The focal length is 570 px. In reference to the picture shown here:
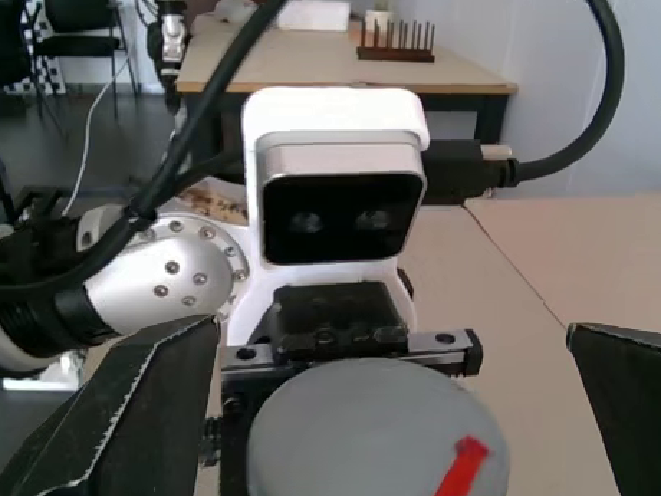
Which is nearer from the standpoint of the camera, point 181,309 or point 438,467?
point 438,467

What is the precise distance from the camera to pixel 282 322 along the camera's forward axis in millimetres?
144

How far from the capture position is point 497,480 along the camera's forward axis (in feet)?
0.267

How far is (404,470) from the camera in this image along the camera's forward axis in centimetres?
8.4

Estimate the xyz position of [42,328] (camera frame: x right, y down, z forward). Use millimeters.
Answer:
(-118, 33, 234)

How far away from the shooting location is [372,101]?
135 mm

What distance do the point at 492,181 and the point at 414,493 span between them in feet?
0.322

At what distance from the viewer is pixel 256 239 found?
0.476ft

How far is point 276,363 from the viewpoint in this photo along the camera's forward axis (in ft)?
0.457

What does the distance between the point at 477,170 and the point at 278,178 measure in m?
0.059

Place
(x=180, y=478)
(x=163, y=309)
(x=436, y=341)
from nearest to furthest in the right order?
(x=180, y=478)
(x=436, y=341)
(x=163, y=309)

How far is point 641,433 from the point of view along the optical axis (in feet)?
0.260

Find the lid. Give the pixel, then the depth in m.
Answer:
(377, 456), 0.087 m

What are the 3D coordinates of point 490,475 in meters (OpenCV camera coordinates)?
(0.024, 0.034, 0.082)

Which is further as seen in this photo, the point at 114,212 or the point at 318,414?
the point at 114,212

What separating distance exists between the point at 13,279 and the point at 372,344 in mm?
168

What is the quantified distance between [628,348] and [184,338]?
68 mm

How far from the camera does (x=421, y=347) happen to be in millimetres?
151
